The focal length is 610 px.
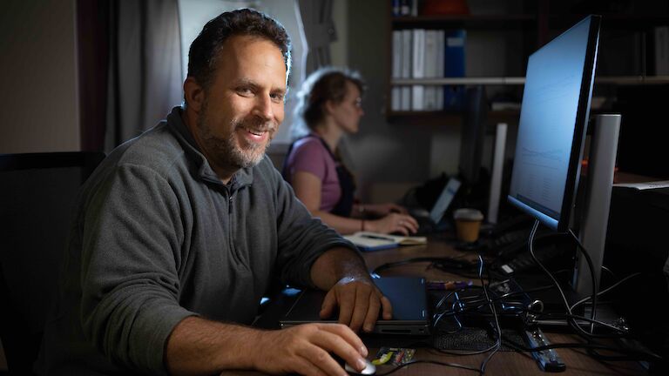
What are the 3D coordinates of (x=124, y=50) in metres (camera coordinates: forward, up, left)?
(3.08, 0.69, 1.06)

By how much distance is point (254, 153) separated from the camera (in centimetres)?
133

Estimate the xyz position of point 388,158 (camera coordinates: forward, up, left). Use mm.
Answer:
(3391, 162, -298)

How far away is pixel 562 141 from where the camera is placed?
104 cm

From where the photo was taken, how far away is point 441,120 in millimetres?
3312

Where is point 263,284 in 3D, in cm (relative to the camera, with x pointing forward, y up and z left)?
(143, -23, 17)

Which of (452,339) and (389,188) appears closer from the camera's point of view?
(452,339)

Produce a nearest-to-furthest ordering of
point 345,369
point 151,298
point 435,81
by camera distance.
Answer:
point 345,369 < point 151,298 < point 435,81

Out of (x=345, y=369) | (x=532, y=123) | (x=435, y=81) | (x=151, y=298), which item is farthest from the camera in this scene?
(x=435, y=81)

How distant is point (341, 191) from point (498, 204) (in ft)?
2.39

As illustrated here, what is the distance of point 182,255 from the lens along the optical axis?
1200 millimetres

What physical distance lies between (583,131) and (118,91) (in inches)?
104

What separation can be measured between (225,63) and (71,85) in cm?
174

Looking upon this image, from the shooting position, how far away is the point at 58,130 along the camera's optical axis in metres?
2.73

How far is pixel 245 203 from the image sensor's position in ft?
4.60

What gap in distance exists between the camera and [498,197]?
2219mm

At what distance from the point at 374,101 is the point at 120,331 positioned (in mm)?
2575

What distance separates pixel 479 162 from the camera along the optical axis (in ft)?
7.46

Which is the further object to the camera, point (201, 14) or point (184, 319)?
point (201, 14)

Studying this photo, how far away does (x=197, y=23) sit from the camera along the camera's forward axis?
10.9 feet

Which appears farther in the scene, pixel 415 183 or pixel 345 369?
pixel 415 183

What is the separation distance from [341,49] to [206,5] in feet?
2.55

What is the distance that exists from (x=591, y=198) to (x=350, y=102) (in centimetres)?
186
